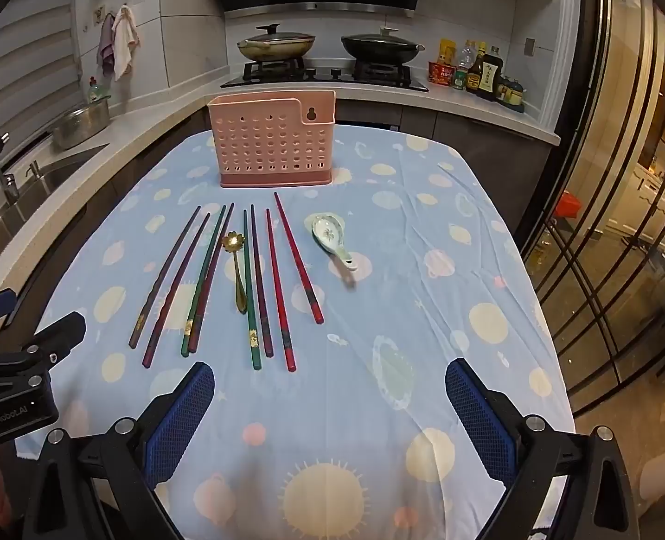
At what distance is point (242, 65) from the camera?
1.166 metres

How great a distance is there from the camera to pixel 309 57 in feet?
3.754

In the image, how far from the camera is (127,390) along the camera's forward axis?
8.12 inches

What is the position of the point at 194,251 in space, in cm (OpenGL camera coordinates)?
(-17.4, 2.4, -33.5)

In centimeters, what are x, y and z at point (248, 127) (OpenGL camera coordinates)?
(-12.0, 20.6, -36.5)

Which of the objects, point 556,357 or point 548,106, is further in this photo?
point 548,106

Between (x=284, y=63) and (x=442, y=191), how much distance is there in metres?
0.966

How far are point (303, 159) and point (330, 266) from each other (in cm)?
19.2

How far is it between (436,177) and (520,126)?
0.653 m

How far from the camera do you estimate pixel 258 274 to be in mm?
311

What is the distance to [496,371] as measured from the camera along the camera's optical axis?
0.240 m

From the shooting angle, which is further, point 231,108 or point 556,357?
point 231,108

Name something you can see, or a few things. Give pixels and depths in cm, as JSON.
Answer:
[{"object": "white ceramic spoon", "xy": [331, 240], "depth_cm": 35.0}, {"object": "small gold flower spoon", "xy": [236, 275], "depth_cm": 31.1}, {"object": "pink perforated utensil holder", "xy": [273, 140], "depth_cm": 38.4}]

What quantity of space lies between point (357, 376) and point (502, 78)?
4.567 ft

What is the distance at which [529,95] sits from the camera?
0.878 metres

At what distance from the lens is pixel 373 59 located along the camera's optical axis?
2.941 ft

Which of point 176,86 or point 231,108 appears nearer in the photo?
point 231,108

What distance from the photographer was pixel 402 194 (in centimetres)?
43.8
